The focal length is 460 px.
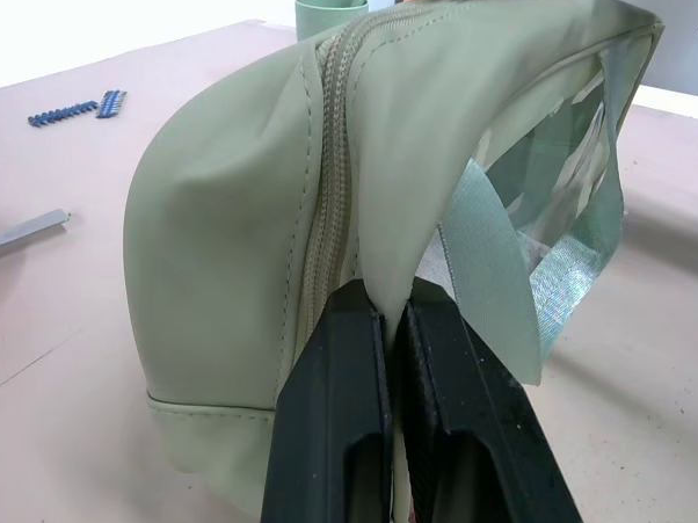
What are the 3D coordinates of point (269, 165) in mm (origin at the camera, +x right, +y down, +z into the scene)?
(-16, -20, 95)

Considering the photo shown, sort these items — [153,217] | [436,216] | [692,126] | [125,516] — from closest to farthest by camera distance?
[436,216] < [153,217] < [125,516] < [692,126]

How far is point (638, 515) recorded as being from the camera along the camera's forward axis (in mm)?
177

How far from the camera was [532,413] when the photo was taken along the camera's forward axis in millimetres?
63

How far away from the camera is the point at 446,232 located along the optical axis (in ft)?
0.334

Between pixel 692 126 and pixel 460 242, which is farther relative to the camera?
pixel 692 126

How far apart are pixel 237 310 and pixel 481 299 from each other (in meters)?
0.061

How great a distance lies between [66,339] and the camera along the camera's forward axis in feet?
0.769

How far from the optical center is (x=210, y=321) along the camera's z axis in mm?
111

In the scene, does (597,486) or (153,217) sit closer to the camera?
(153,217)

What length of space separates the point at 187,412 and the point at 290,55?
9.4 cm

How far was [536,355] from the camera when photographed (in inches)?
5.42

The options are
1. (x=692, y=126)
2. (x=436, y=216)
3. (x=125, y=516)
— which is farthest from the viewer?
(x=692, y=126)

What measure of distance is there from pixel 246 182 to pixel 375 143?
0.029m

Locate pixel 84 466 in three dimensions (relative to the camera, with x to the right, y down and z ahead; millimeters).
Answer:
(-108, 84, 183)

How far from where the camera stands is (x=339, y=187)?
0.096 meters

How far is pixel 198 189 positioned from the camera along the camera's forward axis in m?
0.097

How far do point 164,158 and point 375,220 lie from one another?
5.1 centimetres

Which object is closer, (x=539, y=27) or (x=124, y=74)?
(x=539, y=27)

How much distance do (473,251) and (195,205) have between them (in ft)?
0.209

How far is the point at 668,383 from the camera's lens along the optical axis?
0.226 meters

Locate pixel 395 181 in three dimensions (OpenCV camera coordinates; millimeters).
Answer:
(8, -14, 82)
